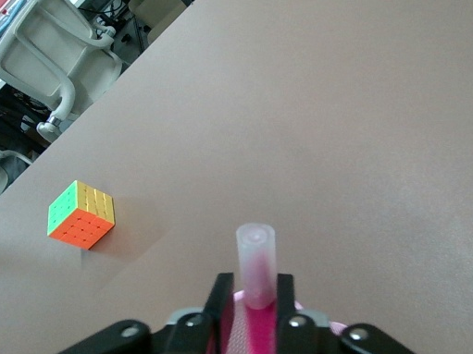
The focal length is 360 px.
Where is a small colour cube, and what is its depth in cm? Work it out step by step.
Position in the image: (82, 212)
Endpoints: (53, 203), (108, 229)
Apparent span = sqrt((108 - 53)^2 + (229 - 203)^2) = 61 px
Real span ≈ 8.4 cm
Distance = focal length * real span / apparent span = 360 * 8.4 / 61 = 49.6 cm
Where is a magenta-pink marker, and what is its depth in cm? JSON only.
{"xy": [255, 238], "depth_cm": 14.2}
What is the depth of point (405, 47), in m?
0.356
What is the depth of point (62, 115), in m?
1.449
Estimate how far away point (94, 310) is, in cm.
43.7
